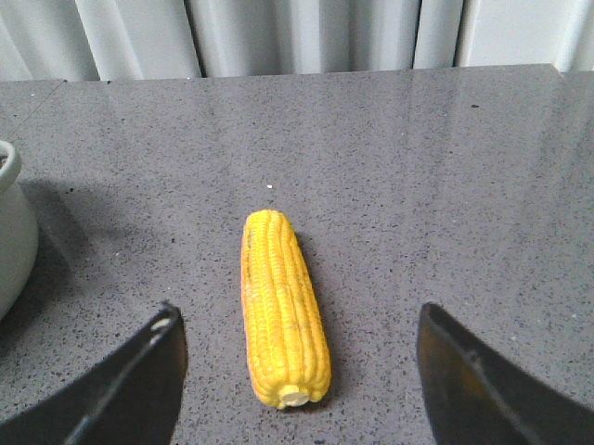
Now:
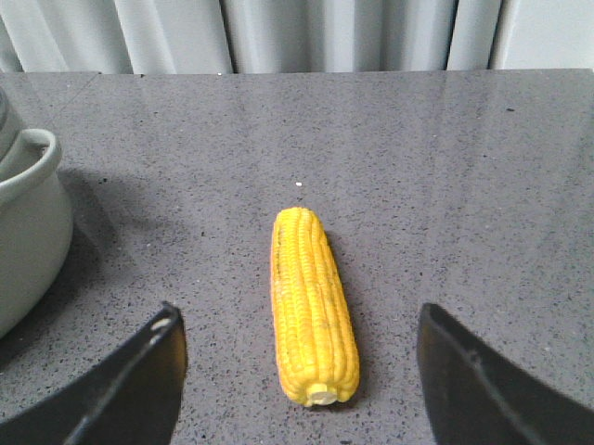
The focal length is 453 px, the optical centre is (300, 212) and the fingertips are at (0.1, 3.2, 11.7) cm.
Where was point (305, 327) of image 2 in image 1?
[275, 329]
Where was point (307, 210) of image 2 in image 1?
[277, 212]
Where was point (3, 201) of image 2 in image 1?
out of view
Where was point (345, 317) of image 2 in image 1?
[316, 317]
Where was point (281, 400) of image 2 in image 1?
[255, 404]
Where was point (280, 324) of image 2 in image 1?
[251, 327]
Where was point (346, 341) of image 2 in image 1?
[317, 341]
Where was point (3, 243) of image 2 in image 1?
out of view
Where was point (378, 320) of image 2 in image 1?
[349, 318]
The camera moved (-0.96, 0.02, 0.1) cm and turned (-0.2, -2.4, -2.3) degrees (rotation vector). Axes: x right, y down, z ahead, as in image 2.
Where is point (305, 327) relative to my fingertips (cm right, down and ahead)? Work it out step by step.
In image 1: (275, 329)
Lens distortion: small
With the camera's turn undone = (275, 329) rotated by (0.2, 2.4, 2.3) degrees = (289, 326)
Disparity in x = 289 - 305 = -16 px
Pixels from centre = 289 - 300 = -11 px
Depth = (focal length * move right - pixels from centre * move ahead) / disparity = (453 * (-0.96) - (-11) * 0.1) / (-16) = (-434.88 - (-1.1)) / (-16) = -433.78 / (-16) = 27.1 cm
Right of the camera = (x - centre x) * depth / focal length = (305 - 300) * 27.1 / 453 = 0.3 cm
Down from the camera = (y - centre y) * depth / focal length = (327 - 212) * 27.1 / 453 = 6.9 cm
From the fingertips = (right, down, depth) - fingertips = (0.3, 6.9, 27.1) - (0.1, 3.2, 11.7) = (0.2, 3.7, 15.4) cm
Between the fingers? no
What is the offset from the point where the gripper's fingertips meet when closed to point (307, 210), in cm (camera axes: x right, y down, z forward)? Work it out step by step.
In image 1: (277, 212)
Lens distortion: small, but the shift is too small to rely on once the turn is undone
Depth ≈ 36.6 cm
Right of the camera = (x - centre x) * depth / focal length = (307 - 300) * 36.6 / 453 = 0.6 cm
Down from the camera = (y - centre y) * depth / focal length = (210 - 212) * 36.6 / 453 = -0.2 cm
From the fingertips = (right, down, depth) - fingertips = (0.6, -0.2, 36.6) - (0.1, 3.2, 11.7) = (0.5, -3.4, 24.9) cm
Between the fingers? no
